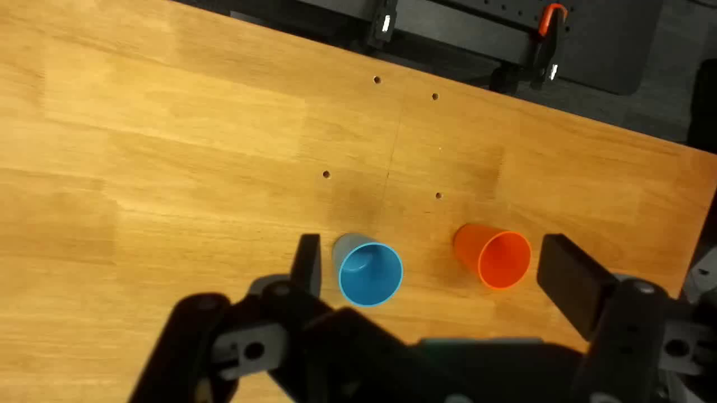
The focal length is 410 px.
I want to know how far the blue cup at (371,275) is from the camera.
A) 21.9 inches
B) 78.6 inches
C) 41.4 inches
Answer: A)
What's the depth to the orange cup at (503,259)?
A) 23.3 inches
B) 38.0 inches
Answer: A)
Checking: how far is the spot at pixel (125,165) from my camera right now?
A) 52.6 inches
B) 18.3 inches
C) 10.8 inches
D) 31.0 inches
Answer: B)
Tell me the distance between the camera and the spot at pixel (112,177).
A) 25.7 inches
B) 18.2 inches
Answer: B)
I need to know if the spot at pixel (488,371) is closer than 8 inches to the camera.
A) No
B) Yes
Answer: B)
